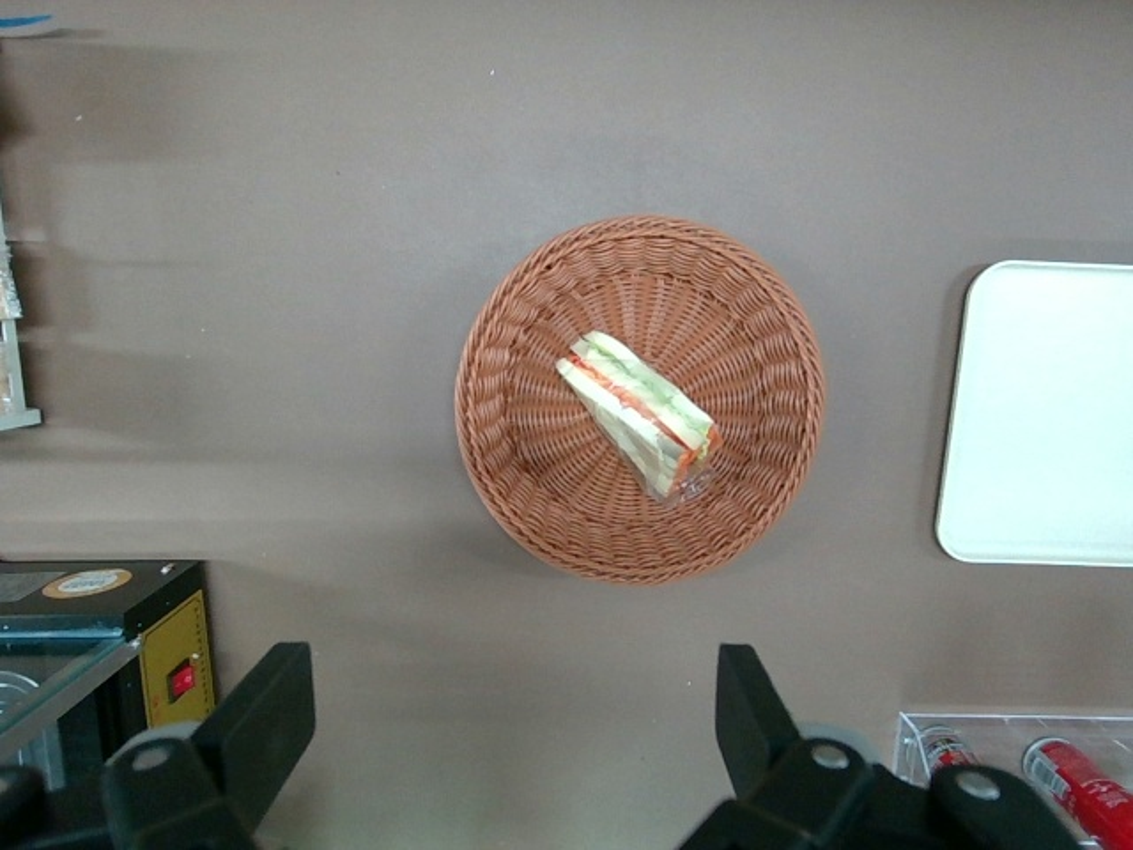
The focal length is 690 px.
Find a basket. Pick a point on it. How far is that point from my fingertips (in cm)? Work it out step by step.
Where the fingertips would meet: pixel (520, 654), depth ≈ 16.3 cm
Basket: pixel (531, 514), depth ≈ 57.2 cm
Forward = object depth - fingertip depth = 57.2 - 16.3 = 40.9 cm
Right of the fingertips ≈ -2.1 cm
Down from the fingertips ≈ 1.4 cm
Distance = sqrt(forward^2 + right^2 + down^2) = sqrt(40.9^2 + (-2.1)^2 + 1.4^2) = 41.0 cm
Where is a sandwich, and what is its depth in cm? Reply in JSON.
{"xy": [638, 417], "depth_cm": 49.5}
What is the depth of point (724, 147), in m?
0.563
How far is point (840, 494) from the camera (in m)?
0.614
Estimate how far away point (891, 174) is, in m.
0.568
